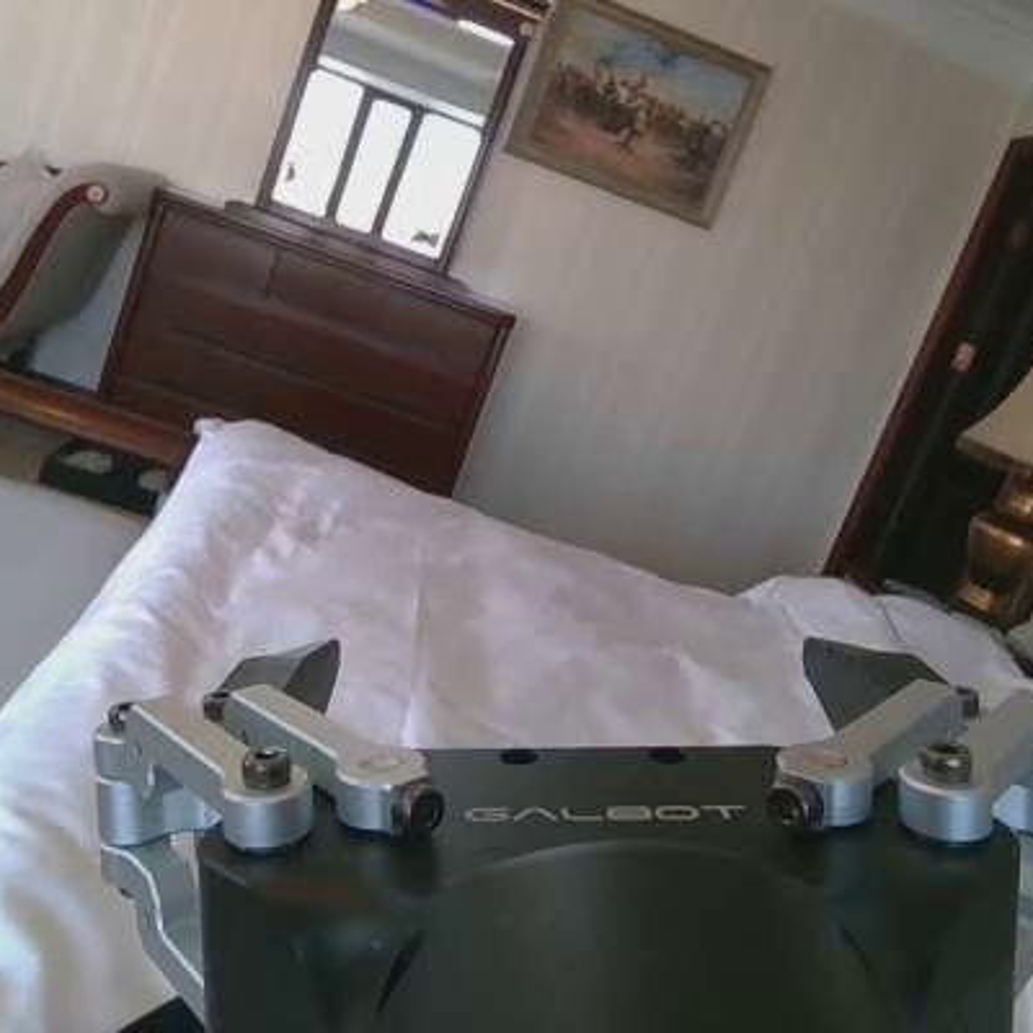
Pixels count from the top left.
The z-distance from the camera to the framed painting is 361 centimeters.
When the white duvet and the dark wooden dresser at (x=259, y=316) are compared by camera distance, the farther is the dark wooden dresser.
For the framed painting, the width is 80 centimeters.
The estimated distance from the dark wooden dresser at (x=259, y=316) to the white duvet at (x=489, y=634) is 214 centimeters.
